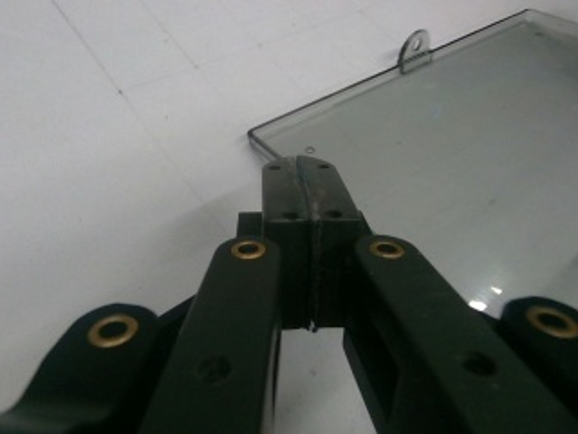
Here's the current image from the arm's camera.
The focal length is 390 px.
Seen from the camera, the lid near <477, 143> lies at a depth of 0.162 m.
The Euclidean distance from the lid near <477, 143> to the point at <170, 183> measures 0.123 m.
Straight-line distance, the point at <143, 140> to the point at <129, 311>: 0.080 m.
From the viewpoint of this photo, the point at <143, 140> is 0.128 m away.
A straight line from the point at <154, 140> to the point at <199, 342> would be 0.092 m long.
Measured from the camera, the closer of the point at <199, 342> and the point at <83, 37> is the point at <199, 342>.
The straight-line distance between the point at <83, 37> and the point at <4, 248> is 0.087 m.
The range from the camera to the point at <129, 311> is 0.063 m.
